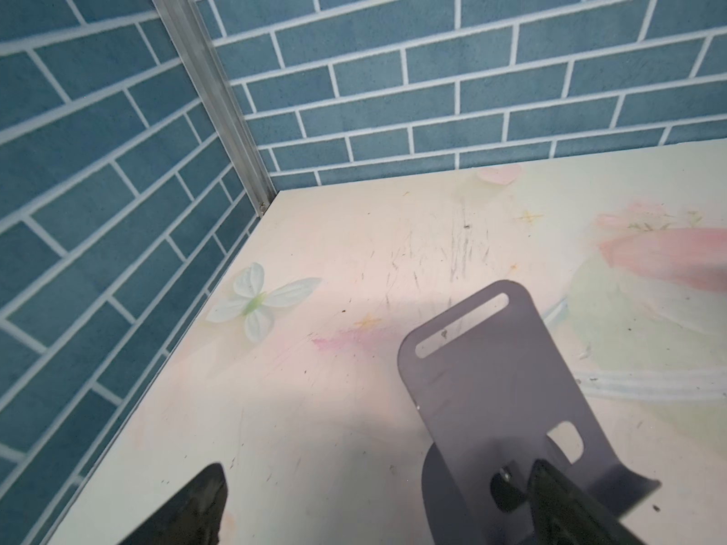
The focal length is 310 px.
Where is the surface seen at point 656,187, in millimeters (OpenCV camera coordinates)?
(297, -80, 307)

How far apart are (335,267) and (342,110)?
0.236 metres

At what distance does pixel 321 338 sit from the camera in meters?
0.264

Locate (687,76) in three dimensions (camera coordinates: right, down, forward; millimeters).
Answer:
(360, -202, 346)

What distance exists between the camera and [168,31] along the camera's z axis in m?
0.393

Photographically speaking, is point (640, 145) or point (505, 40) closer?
point (505, 40)

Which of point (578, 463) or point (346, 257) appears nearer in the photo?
point (578, 463)

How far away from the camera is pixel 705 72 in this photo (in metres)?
0.341

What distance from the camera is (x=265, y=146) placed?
1.654 feet

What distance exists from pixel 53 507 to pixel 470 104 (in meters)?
0.573

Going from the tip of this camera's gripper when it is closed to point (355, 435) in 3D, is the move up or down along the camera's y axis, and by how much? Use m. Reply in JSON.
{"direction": "down", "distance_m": 0.043}

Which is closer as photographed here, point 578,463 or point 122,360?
point 578,463

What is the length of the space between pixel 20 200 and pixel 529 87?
0.507 m

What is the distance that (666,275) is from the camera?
0.758 feet

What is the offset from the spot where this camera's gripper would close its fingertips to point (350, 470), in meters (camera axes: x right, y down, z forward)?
(-0.011, 0.057, 0.092)

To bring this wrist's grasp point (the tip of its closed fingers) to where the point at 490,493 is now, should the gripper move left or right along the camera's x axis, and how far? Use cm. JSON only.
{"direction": "right", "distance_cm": 4.2}

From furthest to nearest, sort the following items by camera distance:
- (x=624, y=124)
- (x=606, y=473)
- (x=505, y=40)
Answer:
(x=624, y=124) > (x=505, y=40) > (x=606, y=473)

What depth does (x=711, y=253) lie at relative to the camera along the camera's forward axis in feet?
0.776

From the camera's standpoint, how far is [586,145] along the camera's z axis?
1.338 ft

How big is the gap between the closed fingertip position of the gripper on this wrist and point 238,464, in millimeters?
155

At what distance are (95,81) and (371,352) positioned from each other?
1.143ft

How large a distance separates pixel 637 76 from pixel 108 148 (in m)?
0.567

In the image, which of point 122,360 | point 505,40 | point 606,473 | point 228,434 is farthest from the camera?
point 505,40

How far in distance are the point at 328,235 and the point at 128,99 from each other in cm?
23.8

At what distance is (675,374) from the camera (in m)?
0.178

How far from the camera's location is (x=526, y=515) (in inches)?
3.90

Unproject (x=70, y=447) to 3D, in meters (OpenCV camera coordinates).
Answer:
(-0.254, 0.141, 0.262)
